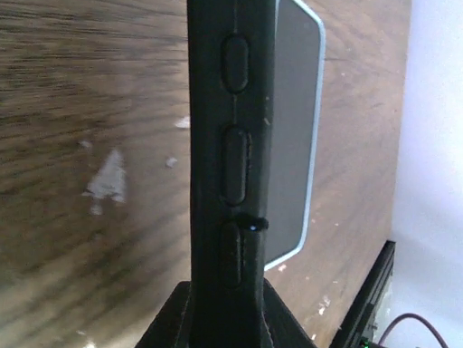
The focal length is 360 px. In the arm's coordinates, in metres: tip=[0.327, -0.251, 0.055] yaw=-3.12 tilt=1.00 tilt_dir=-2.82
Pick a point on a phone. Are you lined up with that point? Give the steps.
Phone: at (300, 33)
Going straight down, the gripper lands at: (106, 258)
Error right in the image ≈ 0.129 m
Error up in the image ≈ 0.091 m
Image right, in the arm's axes = (cos(yaw), sin(yaw)) = (cos(-3.12), sin(-3.12)) = (-1.000, -0.022)
Image up, in the arm's axes = (-sin(yaw), cos(yaw)) = (0.022, -1.000)
Move = error right * image right + error up * image up = 0.129 * (-1.000, -0.022) + 0.091 * (0.022, -1.000) = (-0.127, -0.094) m
Target = tip + move = (0.327, -0.251) + (-0.127, -0.094) = (0.200, -0.345) m
Length of the move = sqrt((-0.127)^2 + (-0.094)^2) = 0.158 m
Lined up (within 0.02 m)? 0.158 >= 0.02, so no
